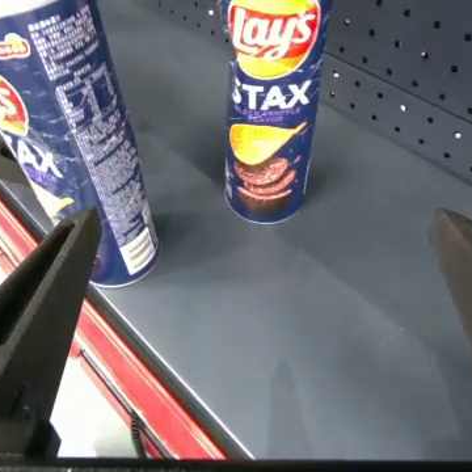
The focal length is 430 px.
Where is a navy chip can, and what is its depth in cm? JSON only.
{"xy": [26, 45], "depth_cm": 14.9}
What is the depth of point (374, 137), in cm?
39.3
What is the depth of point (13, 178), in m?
0.313
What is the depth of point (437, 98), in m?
0.339
